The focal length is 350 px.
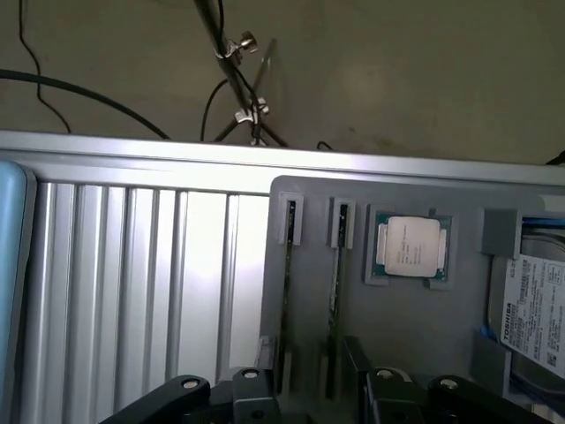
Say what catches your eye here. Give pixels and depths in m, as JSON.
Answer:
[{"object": "ribbed metal table", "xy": [133, 292], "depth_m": 0.266}, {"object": "grey tray", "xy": [415, 328], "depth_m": 0.260}, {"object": "hard drive", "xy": [534, 305], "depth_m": 0.208}, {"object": "processor chip", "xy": [410, 248], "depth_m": 0.246}]

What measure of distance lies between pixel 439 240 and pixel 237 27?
3.568 feet

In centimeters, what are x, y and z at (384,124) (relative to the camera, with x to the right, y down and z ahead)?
(33.0, -29.6, 111.4)

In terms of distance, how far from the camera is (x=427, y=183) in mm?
270

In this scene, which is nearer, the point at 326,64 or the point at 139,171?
the point at 139,171

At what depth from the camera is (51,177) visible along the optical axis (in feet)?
0.863

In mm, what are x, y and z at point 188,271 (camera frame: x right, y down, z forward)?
(-72, 43, 267)

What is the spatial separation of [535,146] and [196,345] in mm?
1273

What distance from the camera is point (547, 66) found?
44.10 inches

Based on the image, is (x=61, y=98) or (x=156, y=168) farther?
(x=61, y=98)

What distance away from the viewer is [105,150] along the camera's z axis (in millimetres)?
264

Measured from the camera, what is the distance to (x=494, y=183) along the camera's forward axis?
0.269 m

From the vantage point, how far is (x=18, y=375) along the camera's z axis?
26.5 cm

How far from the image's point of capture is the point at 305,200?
257 mm

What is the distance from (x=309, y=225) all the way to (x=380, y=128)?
95.0 cm

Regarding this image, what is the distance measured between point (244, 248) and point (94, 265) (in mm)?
116

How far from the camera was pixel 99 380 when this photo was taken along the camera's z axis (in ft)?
0.871
